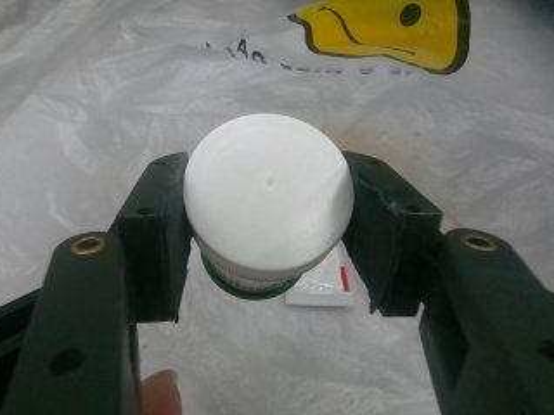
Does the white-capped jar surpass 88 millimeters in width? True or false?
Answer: false
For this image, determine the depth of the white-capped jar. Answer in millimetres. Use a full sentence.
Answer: The z-distance from the camera to the white-capped jar is 77 millimeters.
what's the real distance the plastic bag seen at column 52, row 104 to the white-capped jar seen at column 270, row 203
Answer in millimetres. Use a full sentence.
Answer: The straight-line distance between the plastic bag and the white-capped jar is 275 millimeters.
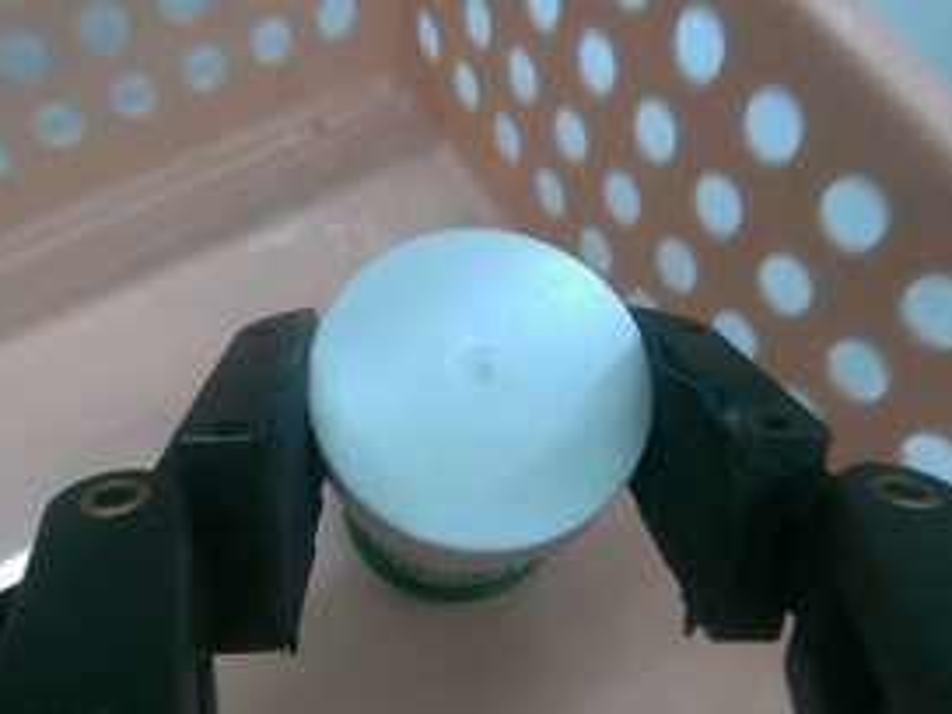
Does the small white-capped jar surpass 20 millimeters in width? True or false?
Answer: true
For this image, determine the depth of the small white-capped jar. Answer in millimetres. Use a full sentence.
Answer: The z-distance from the camera to the small white-capped jar is 80 millimeters.
